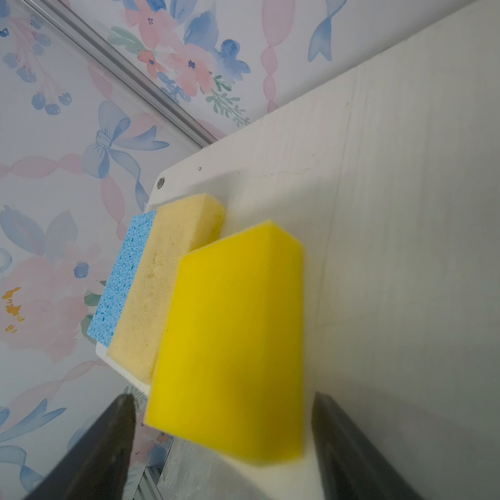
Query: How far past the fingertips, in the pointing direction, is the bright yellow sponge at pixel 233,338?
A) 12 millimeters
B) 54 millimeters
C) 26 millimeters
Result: C
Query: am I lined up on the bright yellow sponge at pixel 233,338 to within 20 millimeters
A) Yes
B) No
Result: A
